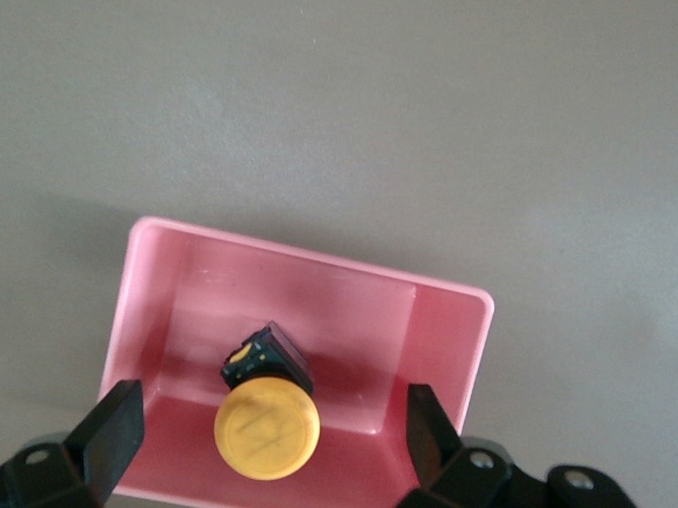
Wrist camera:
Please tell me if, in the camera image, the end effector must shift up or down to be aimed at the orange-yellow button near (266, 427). Down
